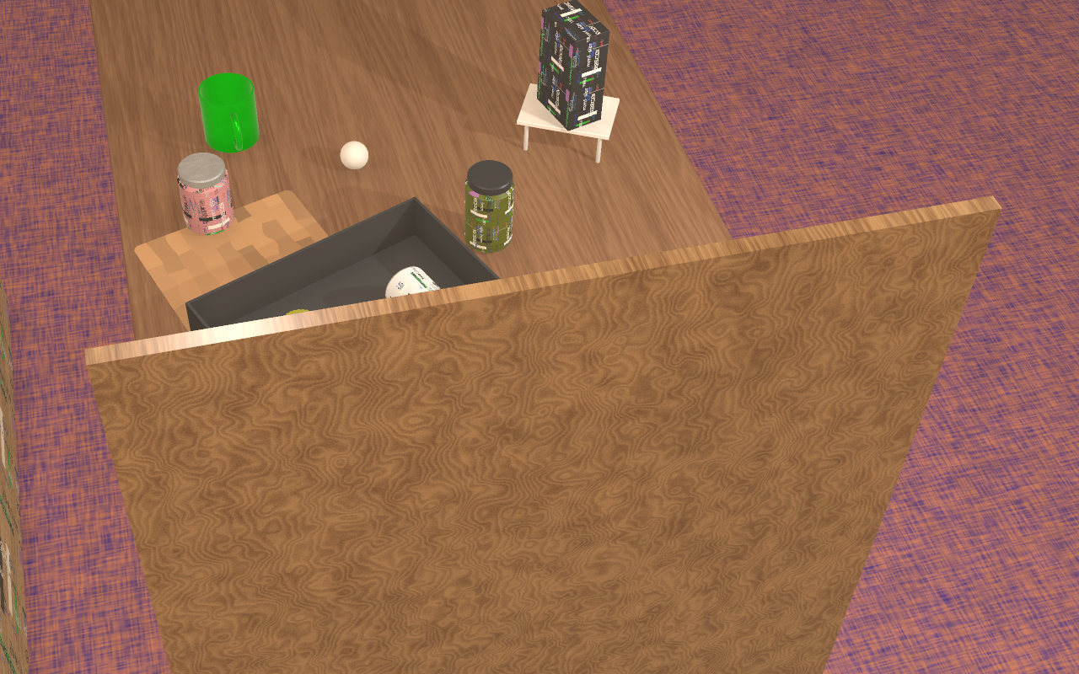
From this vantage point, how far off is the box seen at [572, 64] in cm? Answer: 216 centimeters.
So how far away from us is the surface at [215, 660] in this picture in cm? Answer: 168 centimeters.
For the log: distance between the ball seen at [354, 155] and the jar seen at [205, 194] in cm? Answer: 26 centimeters.
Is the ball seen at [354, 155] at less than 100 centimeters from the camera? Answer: No.
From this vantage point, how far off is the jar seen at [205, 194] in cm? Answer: 208 centimeters.
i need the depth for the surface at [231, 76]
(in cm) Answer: 227 centimeters.
